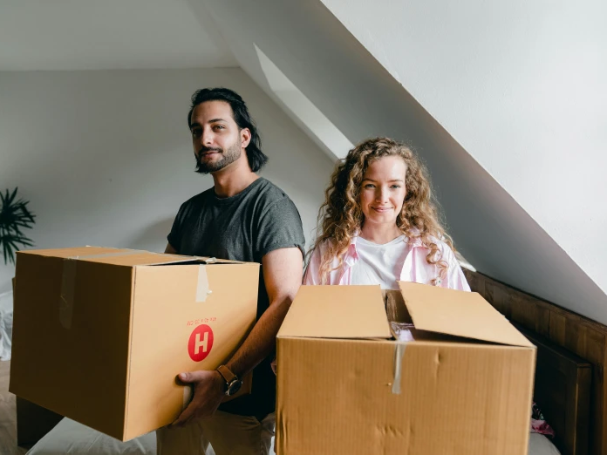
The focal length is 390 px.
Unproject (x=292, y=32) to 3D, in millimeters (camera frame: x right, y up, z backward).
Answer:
(-41, 717, -1443)

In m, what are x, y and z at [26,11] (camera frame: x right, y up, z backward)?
(-1.88, 1.46, -2.63)

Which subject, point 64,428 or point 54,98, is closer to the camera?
point 64,428

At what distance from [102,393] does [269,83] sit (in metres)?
2.64

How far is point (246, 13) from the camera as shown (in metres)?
1.71

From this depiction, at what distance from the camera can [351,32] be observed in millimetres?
915

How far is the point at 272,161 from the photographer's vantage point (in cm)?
376

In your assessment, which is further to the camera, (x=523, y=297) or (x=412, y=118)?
(x=523, y=297)

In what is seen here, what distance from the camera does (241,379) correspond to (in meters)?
0.95

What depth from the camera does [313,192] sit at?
12.4ft

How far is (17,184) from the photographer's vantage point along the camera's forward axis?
398cm

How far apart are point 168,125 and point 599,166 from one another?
12.0 ft

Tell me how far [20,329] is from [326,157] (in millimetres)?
3104

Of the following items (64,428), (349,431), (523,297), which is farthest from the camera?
(64,428)

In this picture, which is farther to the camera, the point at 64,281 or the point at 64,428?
the point at 64,428

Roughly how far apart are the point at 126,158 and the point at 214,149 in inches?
122

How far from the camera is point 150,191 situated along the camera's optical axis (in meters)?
3.87

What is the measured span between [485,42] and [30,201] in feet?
14.6

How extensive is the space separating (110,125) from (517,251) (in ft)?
12.7

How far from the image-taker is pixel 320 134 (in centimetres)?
315

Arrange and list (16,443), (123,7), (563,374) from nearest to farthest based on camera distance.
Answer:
1. (563,374)
2. (16,443)
3. (123,7)

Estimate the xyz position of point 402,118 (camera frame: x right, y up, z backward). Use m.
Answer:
(0.33, 0.36, -1.30)

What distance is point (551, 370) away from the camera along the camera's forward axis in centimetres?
120
